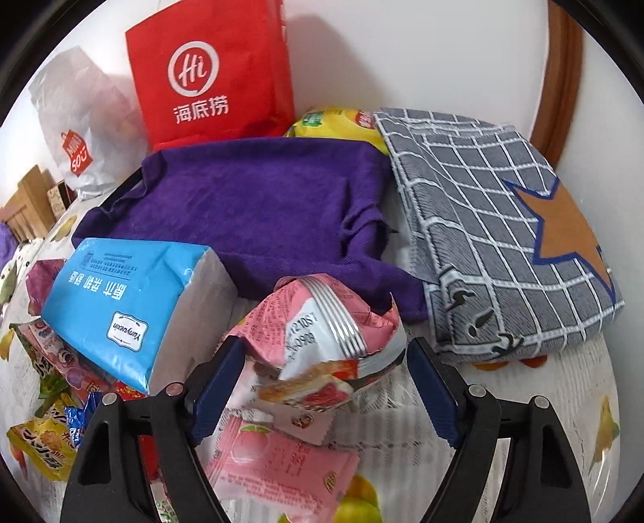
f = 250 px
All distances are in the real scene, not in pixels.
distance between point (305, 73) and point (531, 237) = 391 mm
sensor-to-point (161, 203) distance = 250 mm
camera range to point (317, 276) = 110 mm
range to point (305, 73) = 301 mm
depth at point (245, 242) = 201 mm
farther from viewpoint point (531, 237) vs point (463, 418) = point (531, 237)
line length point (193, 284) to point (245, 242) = 94 mm
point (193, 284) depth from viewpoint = 112 mm
